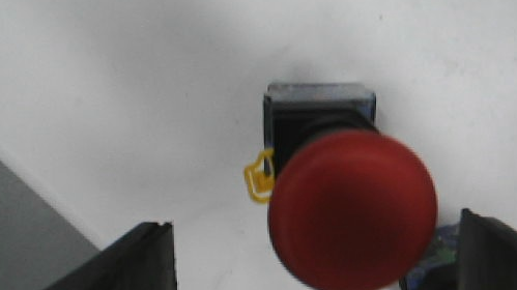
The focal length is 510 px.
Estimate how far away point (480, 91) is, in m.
0.188
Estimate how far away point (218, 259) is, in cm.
19.5
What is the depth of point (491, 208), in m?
0.204
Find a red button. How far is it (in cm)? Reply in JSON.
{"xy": [352, 208], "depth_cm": 11.0}
